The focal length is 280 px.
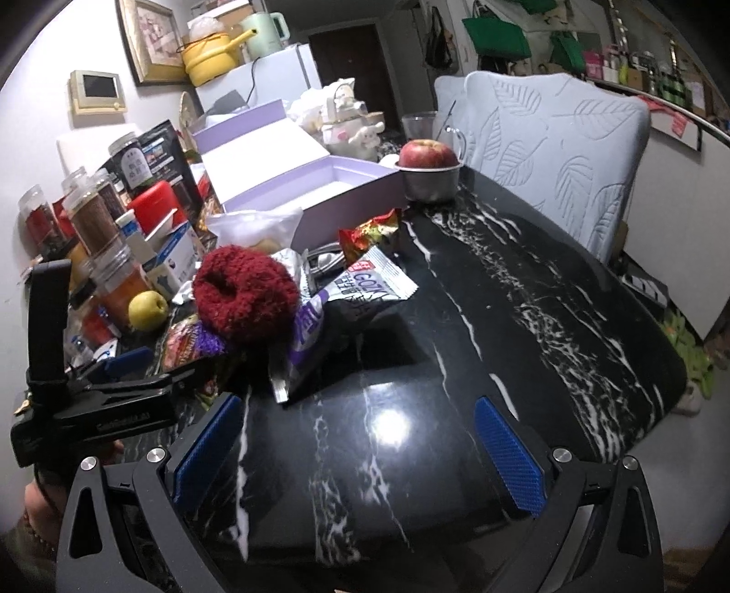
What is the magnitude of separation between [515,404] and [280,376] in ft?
0.54

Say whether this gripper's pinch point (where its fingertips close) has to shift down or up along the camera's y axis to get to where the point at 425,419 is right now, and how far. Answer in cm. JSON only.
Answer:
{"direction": "down", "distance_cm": 3.1}

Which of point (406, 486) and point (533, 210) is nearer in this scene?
point (406, 486)

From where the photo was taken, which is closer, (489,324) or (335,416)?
(335,416)

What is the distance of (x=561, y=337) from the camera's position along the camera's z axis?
17.4 cm

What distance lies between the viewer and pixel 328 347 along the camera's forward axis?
19.7cm

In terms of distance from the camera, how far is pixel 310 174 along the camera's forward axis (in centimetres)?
47.6

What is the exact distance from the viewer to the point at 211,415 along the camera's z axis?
0.297ft

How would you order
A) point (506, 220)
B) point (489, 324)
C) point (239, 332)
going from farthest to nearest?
1. point (506, 220)
2. point (489, 324)
3. point (239, 332)

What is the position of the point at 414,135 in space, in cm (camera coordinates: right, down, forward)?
(9.0, -28.6, 38.6)

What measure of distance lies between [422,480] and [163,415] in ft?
0.49

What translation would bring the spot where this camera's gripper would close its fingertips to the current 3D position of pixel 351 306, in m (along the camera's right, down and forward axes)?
(-0.006, -0.039, 0.051)

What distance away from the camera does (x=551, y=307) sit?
195mm

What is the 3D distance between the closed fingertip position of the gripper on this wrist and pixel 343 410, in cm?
6.1

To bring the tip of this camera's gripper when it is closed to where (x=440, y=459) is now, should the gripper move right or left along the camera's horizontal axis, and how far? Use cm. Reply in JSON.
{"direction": "right", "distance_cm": 4.6}

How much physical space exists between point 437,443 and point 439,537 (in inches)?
2.29

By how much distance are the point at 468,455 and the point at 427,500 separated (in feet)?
0.12

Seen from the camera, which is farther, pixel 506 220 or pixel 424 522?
pixel 506 220

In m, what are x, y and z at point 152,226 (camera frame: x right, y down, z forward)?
(-0.347, -0.142, 0.362)

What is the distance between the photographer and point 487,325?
200 millimetres

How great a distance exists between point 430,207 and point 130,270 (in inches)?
16.70

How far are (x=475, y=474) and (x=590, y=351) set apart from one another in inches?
5.04

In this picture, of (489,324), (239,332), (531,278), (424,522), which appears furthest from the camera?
(531,278)

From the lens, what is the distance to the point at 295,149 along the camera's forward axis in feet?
1.58

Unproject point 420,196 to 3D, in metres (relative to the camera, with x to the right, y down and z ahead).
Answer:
(0.080, -0.151, 0.341)

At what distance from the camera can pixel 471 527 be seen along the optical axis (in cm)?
10.8

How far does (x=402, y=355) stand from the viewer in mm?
201
